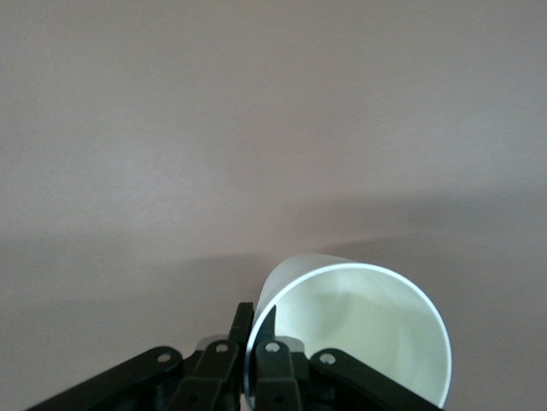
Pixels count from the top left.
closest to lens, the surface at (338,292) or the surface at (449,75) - the surface at (338,292)
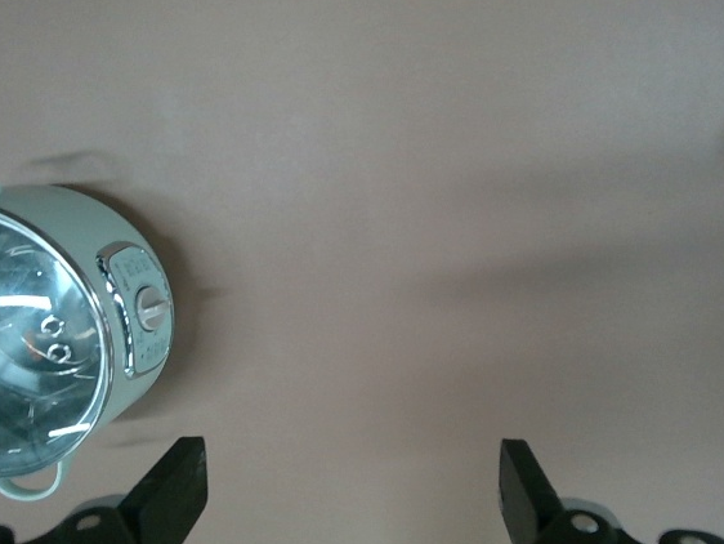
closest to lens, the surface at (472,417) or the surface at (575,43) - the surface at (575,43)
